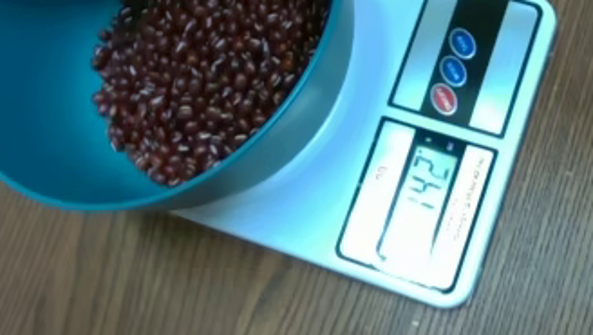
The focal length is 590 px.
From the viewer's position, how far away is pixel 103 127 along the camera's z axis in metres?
0.30

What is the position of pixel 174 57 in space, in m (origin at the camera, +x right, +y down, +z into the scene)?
(-0.052, -0.048, 0.276)

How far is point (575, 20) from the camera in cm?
26.9

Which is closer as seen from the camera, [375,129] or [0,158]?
[0,158]

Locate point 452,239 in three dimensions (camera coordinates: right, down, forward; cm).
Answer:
(6.9, 3.2, 24.9)

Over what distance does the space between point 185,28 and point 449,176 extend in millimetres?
135

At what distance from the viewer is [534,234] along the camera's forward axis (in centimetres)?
25.0

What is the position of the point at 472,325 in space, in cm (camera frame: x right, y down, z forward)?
(7.8, 7.0, 25.0)

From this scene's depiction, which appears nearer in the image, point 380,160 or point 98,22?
point 380,160

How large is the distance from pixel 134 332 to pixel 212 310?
0.04 m

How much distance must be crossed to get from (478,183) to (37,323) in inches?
9.72

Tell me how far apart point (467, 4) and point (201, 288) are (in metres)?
0.19

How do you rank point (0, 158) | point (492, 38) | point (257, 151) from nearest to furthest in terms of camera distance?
point (257, 151) < point (0, 158) < point (492, 38)

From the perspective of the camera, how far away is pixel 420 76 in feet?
0.89

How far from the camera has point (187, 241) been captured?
0.32m

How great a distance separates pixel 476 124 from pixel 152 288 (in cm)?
18.5

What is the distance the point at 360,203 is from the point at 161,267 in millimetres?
117

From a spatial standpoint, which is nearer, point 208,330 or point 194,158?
point 194,158

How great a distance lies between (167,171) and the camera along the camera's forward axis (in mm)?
273

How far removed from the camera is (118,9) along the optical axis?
312mm

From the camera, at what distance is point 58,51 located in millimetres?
300

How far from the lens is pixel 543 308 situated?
0.787 feet

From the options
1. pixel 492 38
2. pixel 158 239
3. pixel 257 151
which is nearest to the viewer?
pixel 257 151
